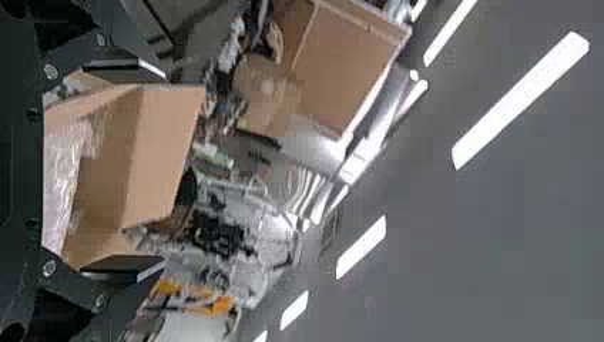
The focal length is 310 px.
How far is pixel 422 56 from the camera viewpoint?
504.5 cm

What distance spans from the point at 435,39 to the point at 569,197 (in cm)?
385.9

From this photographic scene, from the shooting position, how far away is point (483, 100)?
9.621 ft

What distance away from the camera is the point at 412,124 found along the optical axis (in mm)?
4279

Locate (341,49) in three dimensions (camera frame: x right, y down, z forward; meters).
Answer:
(0.369, -1.150, 2.926)

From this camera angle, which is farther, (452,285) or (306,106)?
(306,106)

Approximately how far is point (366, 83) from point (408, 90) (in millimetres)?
961

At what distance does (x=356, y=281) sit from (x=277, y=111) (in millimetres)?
2966

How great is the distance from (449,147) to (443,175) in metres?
0.344

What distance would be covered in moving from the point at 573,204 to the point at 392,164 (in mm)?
2706

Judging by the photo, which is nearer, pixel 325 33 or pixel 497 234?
pixel 497 234

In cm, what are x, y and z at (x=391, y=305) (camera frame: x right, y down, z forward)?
(86.5, 132.7, 299.5)

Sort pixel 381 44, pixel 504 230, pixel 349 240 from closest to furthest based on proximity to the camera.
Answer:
pixel 504 230 < pixel 381 44 < pixel 349 240

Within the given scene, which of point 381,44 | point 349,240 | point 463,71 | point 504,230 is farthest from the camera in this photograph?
point 349,240

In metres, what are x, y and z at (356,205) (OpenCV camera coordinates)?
(0.879, 0.582, 4.985)

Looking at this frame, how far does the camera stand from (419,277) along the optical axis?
108.16 inches

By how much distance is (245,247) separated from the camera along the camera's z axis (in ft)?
9.765

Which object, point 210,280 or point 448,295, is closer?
point 448,295

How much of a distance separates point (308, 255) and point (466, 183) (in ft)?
13.440

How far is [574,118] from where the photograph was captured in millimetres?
1900

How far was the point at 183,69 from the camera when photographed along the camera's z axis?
2.866 feet

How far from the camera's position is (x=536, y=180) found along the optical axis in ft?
6.516

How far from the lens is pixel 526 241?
1.877 metres
